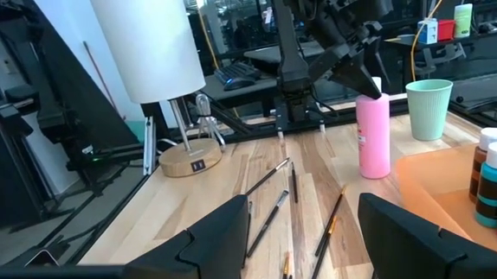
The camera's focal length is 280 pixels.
Q: If the image gets a direction arrow showing which way the gripper must move to reach the taller pink bottle at [371, 108], does it point left or right?
A: right
Q: If the gripper moved sideways into the taller pink bottle at [371, 108], which side of the gripper, right or left, would trail behind the contact, as the camera sees it?
A: left
